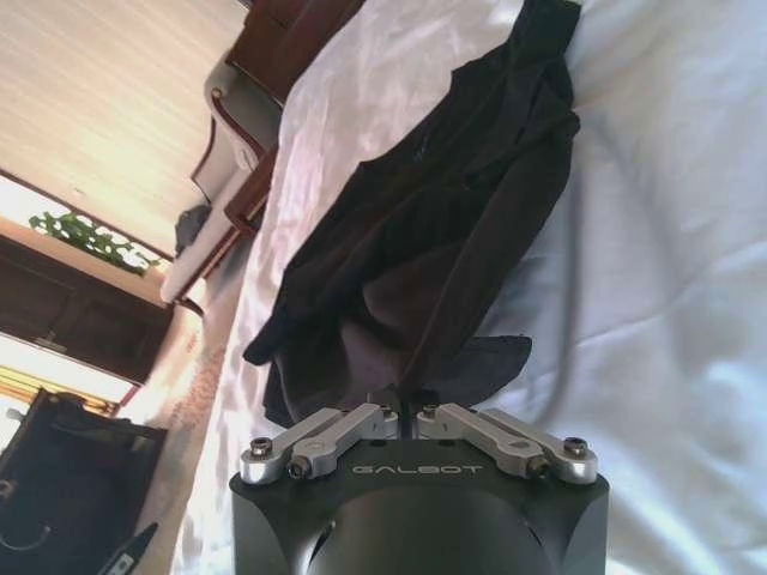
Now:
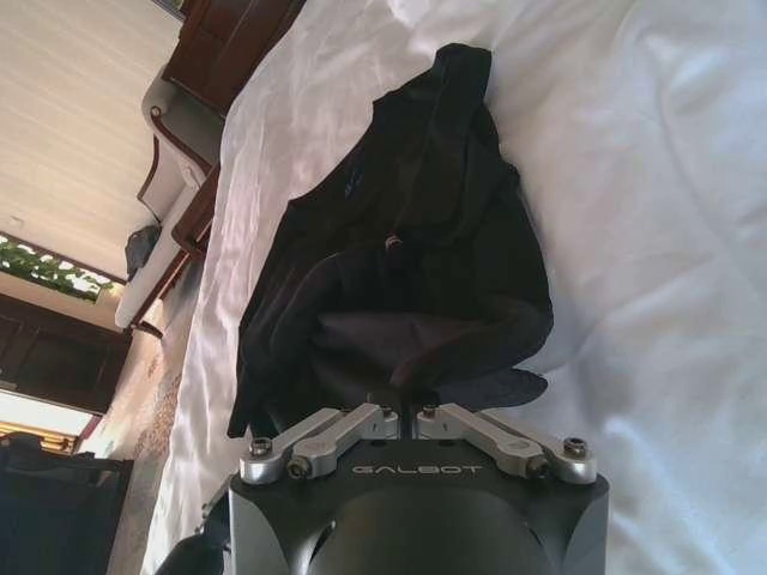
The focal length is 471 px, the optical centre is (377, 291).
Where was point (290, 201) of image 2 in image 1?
[361, 164]
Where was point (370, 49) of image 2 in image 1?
[448, 23]
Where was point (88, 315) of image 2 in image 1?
[135, 288]
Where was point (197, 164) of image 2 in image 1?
[251, 147]
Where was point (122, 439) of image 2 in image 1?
[158, 408]
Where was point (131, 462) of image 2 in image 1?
[164, 432]
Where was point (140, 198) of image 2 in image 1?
[193, 178]
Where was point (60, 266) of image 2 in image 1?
[114, 240]
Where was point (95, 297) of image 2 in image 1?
[143, 272]
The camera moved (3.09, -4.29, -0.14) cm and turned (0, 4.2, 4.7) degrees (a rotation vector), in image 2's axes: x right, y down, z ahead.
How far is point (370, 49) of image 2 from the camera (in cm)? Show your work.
Same point in image 1: (448, 23)
Lens distortion: small
Without the rotation = (448, 23) rotated by (0, -4.2, -4.7) degrees = (391, 21)
Parallax in y = 21 - 49 = -28 px
Pixels from centre = 21 - 291 = -270 px
Depth = (focal length * move down - pixels from centre * move ahead) / parallax = (471 * (-4.29) - (-270) * (-0.14)) / (-28) = (-2020.59 - 37.8) / (-28) = -2058.39 / (-28) = 73.5 cm
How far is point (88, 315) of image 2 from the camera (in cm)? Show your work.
Same point in image 1: (135, 288)
Lens distortion: small
Without the rotation = (135, 288) rotated by (0, -4.2, -4.7) degrees = (90, 310)
Parallax in y = 310 - 315 = -5 px, too small to triangulate
Depth by eye ~ 481.2 cm
